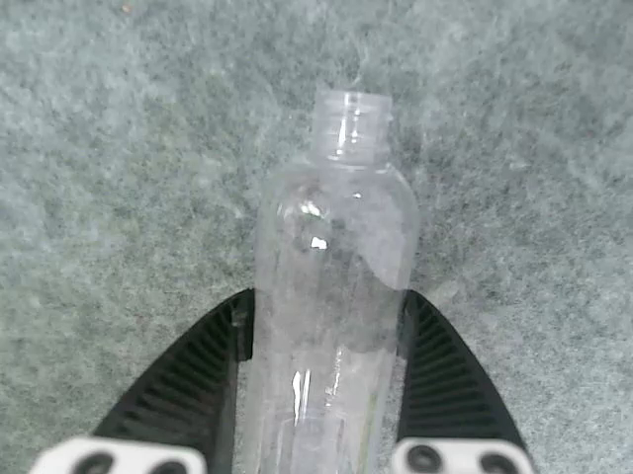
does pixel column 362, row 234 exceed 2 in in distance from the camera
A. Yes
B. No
A

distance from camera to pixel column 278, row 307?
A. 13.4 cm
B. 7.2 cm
A

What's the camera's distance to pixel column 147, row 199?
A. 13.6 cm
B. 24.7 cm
A

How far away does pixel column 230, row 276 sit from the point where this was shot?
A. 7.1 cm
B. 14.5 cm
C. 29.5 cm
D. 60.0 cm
B

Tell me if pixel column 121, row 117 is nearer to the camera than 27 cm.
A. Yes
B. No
A

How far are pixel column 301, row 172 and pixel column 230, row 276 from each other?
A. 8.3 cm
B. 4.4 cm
B

